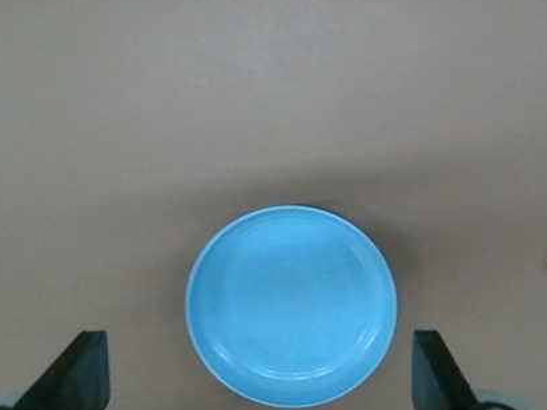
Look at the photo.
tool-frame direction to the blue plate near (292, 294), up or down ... down
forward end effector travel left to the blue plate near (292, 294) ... 32.8 centimeters
